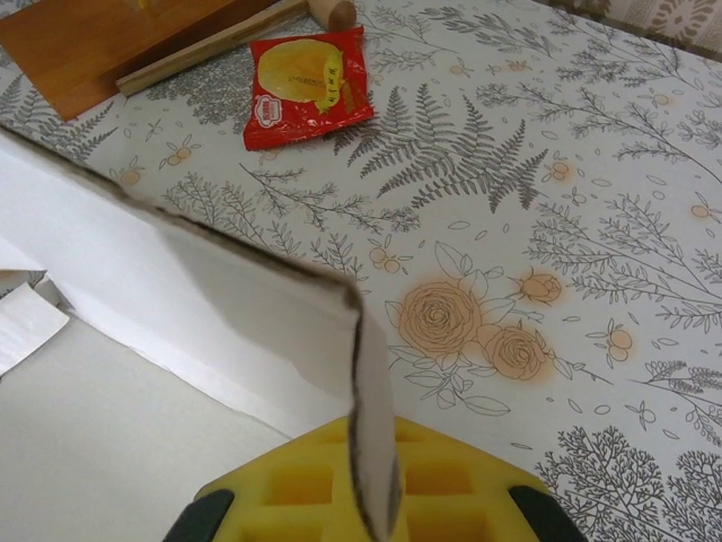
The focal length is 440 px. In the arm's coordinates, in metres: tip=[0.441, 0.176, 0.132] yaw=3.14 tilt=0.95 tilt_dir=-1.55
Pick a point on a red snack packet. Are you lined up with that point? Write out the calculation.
Red snack packet: at (307, 85)
Going straight down, the gripper lands at: (378, 480)
Gap right in the picture ≈ -0.039 m
Gap up in the picture ≈ 0.237 m
Picture right, in the arm's axes = (cos(yaw), sin(yaw)) = (cos(3.14), sin(3.14)) = (-1.000, 0.002)
Picture up, in the arm's axes = (-sin(yaw), cos(yaw)) = (-0.002, -1.000)
Move = gap right × picture right + gap up × picture up = -0.039 × (-1.000, 0.002) + 0.237 × (-0.002, -1.000) = (0.039, -0.237) m
Goal = tip + move = (0.441, 0.176) + (0.039, -0.237) = (0.480, -0.061) m
Length of the move = √(0.039² + (-0.237)²) = 0.240 m
Lined up (within 0.02 m)? 0.240 ≥ 0.02, so no
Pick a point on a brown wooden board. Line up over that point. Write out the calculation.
Brown wooden board: at (102, 45)
Going straight down, the gripper lands at: (378, 480)
Gap right in the picture ≈ -0.193 m
Gap up in the picture ≈ 0.290 m
Picture right, in the arm's axes = (cos(yaw), sin(yaw)) = (cos(3.14), sin(3.14)) = (-1.000, 0.002)
Picture up, in the arm's axes = (-sin(yaw), cos(yaw)) = (-0.002, -1.000)
Move = gap right × picture right + gap up × picture up = -0.193 × (-1.000, 0.002) + 0.290 × (-0.002, -1.000) = (0.192, -0.290) m
Goal = tip + move = (0.441, 0.176) + (0.192, -0.290) = (0.633, -0.114) m
Length of the move = √(0.192² + (-0.290)²) = 0.348 m
Lined up already (within 0.02 m)? 0.348 ≥ 0.02, so no
